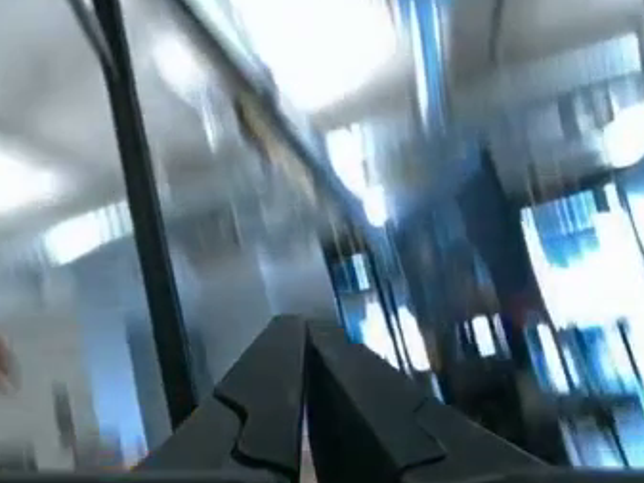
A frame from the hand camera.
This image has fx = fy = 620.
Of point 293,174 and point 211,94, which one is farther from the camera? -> point 293,174
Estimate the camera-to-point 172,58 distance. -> 2.47 m
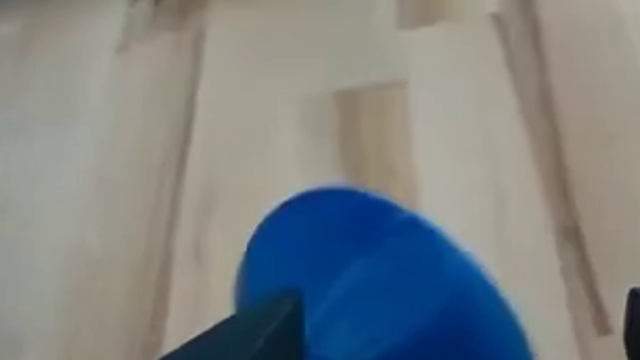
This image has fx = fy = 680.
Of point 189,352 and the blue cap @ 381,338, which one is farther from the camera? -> the blue cap @ 381,338
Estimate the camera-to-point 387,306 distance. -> 0.12 m
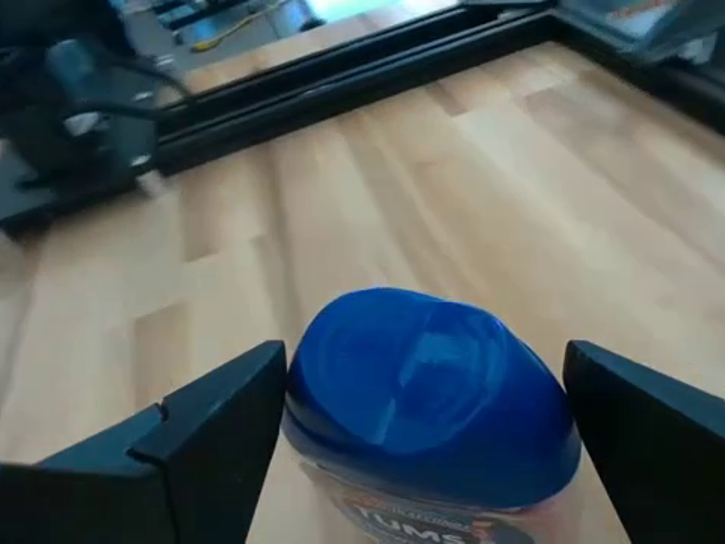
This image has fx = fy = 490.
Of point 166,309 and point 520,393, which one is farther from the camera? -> point 166,309
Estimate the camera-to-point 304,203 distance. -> 0.29 m
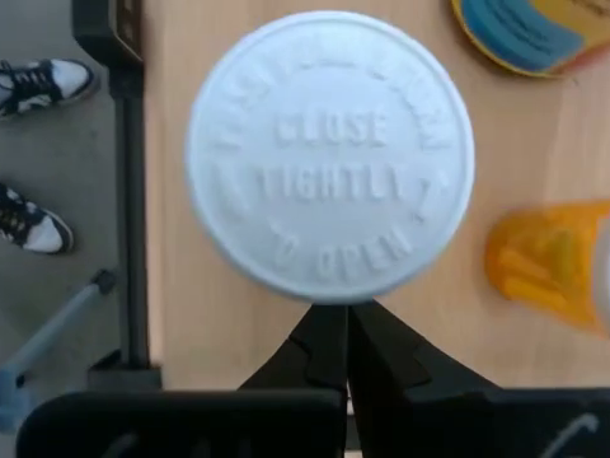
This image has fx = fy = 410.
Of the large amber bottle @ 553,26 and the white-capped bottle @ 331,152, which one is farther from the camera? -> the large amber bottle
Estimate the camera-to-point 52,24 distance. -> 1.01 m
